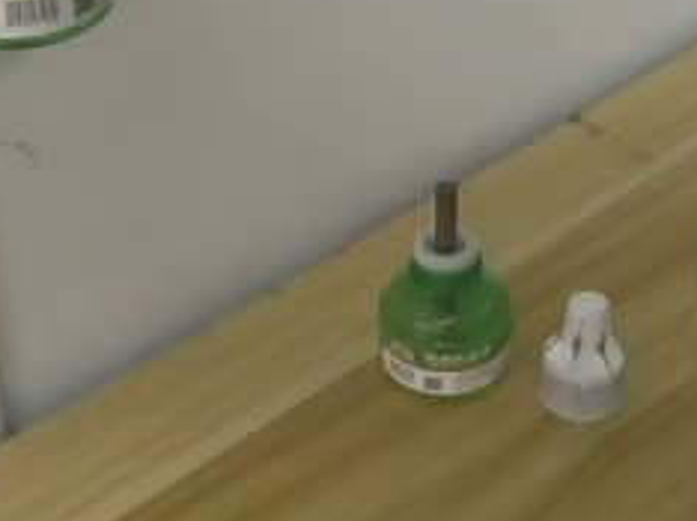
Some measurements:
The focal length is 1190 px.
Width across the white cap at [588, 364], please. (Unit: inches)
1.0

